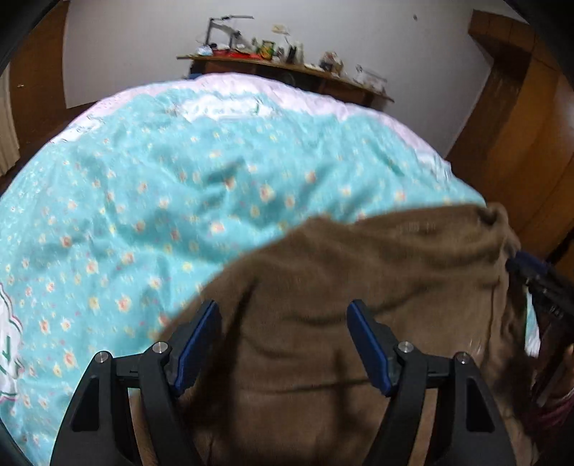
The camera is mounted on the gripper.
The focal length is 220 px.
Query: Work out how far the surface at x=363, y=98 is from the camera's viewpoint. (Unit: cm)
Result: Relative to the camera, the surface at x=363, y=98 sits at a depth of 157.9 centimetres.
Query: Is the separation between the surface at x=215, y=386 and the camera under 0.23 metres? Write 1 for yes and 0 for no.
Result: 1
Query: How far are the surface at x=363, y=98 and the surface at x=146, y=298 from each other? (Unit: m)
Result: The 3D distance between the surface at x=363, y=98 and the surface at x=146, y=298 comes to 2.128 metres.
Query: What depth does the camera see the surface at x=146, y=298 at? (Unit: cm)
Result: The distance from the camera to the surface at x=146, y=298 is 16.0 centimetres.
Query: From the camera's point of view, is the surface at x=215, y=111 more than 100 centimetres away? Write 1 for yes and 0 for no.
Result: 0
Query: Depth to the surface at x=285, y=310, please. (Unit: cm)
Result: The depth of the surface at x=285, y=310 is 15.5 centimetres.
